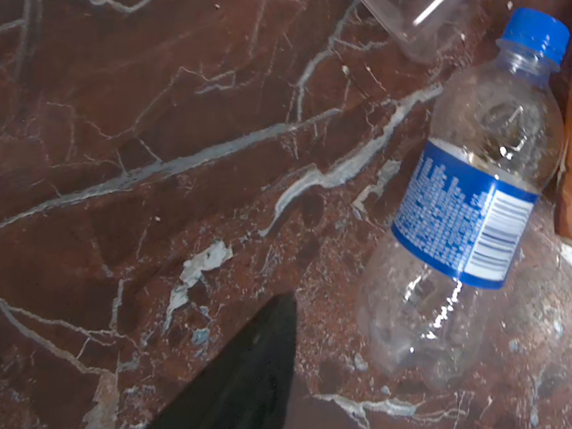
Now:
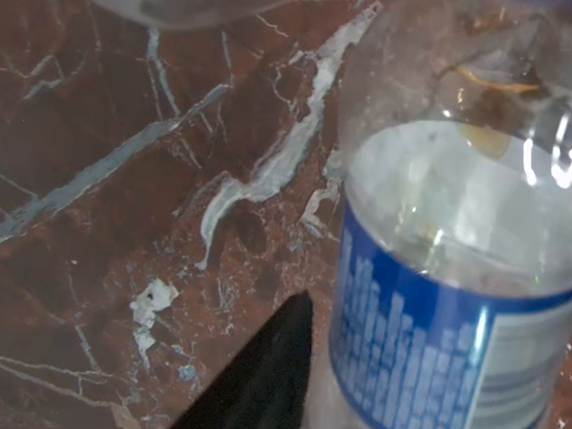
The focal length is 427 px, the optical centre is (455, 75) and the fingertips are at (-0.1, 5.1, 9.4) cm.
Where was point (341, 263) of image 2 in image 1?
[420, 177]
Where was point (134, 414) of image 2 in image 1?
[121, 384]
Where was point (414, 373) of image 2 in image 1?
[454, 219]
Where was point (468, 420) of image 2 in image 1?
[472, 252]
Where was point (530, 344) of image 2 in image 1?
[508, 216]
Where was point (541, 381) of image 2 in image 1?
[506, 248]
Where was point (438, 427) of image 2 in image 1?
[457, 253]
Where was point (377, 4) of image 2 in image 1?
[439, 83]
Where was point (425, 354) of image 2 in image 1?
[461, 208]
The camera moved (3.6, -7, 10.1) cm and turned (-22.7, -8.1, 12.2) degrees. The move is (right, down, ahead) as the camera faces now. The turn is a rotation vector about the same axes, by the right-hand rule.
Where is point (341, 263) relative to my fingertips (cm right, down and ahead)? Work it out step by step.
Same point in image 1: (420, 177)
Lens distortion: small
With the camera's turn undone = (420, 177) rotated by (22.7, 8.1, -12.2) degrees = (485, 5)
Shift in y = 5 − 263 = -258 px
Pixels from centre = 5 − 75 = -70 px
Depth = (focal length × move down − pixels from centre × move ahead) ÷ shift = (427 × (-7) − (-70) × 10.1) ÷ (-258) = (-2989 − (-707)) ÷ (-258) = -2282 ÷ (-258) = 8.8 cm
Right of the camera ≈ -2.4 cm
Down from the camera ≈ 3.6 cm
Offset = (right, down, depth) − fingertips = (-2.4, 3.6, 8.8) − (-0.1, 5.1, 9.4) = (-2.3, -1.5, -0.6) cm
Would the fingertips close on that exact spot? maybe
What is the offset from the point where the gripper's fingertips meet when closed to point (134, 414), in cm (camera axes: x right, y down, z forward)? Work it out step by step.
Same point in image 1: (121, 384)
Lens distortion: small
With the camera's turn undone = (121, 384) rotated by (22.7, 8.1, -12.2) degrees = (295, 203)
Shift in y = 203 − 414 = -211 px
Pixels from centre = 203 − 75 = 128 px
Depth = (focal length × move down − pixels from centre × move ahead) ÷ shift = (427 × (-7) − 128 × 10.1) ÷ (-211) = (-2989 − 1292.8) ÷ (-211) = -4281.8 ÷ (-211) = 20.3 cm
Right of the camera ≈ -15.3 cm
Down from the camera ≈ 15.1 cm
Offset = (right, down, depth) − fingertips = (-15.3, 15.1, 20.3) − (-0.1, 5.1, 9.4) = (-15.2, 10.0, 10.9) cm
Would the fingertips close on that exact spot? no
